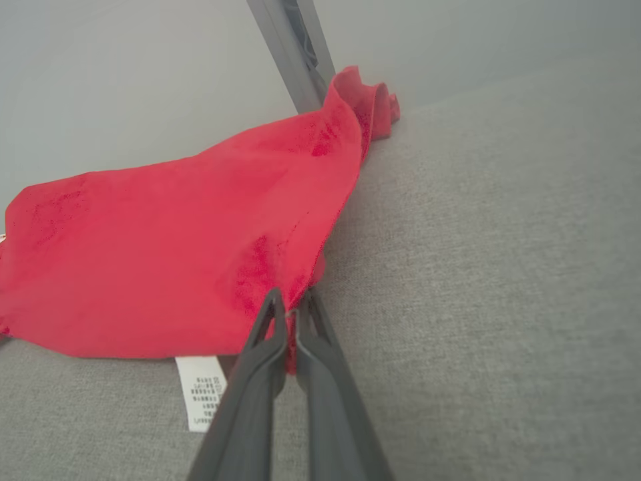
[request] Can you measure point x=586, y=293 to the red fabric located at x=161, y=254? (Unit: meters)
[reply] It's about 0.198 meters.
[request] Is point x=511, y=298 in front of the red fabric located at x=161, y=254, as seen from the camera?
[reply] Yes
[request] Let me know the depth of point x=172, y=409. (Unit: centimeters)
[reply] I'd estimate 13.8 centimeters.
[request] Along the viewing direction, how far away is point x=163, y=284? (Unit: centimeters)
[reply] 17.4 centimeters from the camera.
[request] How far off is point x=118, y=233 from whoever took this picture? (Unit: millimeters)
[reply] Looks like 212 millimeters.
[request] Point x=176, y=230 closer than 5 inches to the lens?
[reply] No
